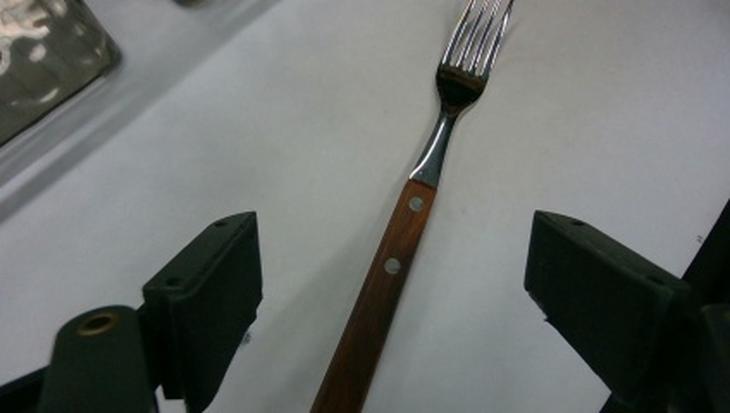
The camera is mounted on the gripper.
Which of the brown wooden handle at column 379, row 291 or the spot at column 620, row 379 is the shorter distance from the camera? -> The spot at column 620, row 379.
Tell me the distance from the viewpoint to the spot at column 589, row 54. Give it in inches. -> Approximately 7.4 inches.
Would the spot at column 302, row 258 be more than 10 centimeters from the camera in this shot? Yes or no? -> Yes.
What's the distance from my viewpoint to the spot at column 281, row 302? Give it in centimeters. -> Approximately 14.4 centimeters.
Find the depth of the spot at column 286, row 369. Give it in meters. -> Approximately 0.137 meters.
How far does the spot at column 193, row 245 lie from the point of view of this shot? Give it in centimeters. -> Approximately 7.9 centimeters.
